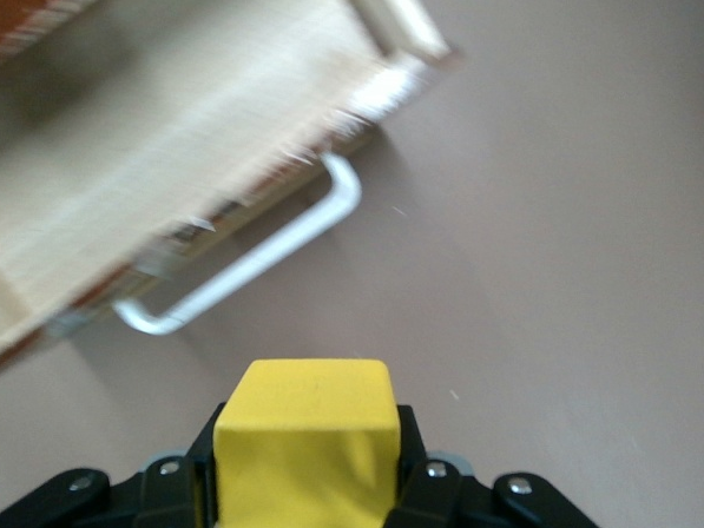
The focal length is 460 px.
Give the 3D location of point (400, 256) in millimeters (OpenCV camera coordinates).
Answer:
(46, -7, 434)

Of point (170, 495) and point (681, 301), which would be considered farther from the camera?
point (681, 301)

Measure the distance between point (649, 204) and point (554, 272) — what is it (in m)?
0.111

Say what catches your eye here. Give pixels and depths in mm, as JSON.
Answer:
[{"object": "handle", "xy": [251, 263], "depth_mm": 285}, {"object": "block", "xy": [307, 451], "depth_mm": 121}]

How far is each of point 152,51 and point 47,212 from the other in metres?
0.126

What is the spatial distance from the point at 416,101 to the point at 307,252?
172mm

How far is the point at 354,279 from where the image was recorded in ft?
1.428

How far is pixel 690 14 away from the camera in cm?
41.9

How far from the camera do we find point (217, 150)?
29.5cm

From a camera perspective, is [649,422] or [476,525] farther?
[649,422]

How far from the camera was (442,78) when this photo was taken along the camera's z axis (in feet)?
1.371

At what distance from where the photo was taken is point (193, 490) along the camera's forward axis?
0.368ft

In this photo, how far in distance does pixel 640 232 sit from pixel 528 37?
21.4 cm

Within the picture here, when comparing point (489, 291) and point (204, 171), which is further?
point (489, 291)

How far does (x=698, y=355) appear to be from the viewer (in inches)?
17.91

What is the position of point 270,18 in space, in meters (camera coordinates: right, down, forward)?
(-0.052, -0.156, 0.287)

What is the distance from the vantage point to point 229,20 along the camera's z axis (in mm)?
287

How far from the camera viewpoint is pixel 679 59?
16.65 inches
